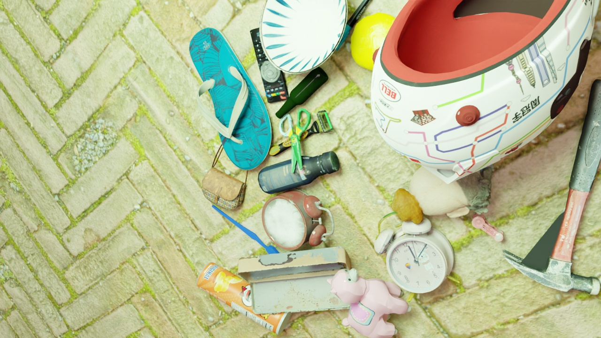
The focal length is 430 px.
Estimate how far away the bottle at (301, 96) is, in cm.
79.9
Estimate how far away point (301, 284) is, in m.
0.791
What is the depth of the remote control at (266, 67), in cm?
81.7
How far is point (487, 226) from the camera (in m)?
0.714
